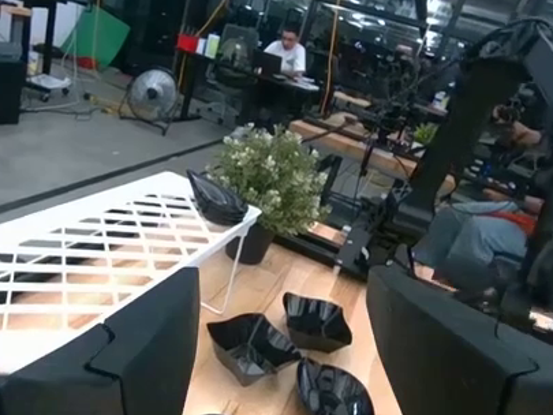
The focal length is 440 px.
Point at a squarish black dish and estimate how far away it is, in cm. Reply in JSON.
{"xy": [320, 332], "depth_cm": 54.5}
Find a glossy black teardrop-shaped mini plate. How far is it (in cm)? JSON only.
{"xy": [332, 392], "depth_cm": 46.9}
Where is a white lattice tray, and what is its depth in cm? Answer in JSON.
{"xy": [66, 262], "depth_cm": 35.3}
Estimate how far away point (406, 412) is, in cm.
8.7
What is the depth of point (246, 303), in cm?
60.8
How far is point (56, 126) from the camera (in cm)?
365.8
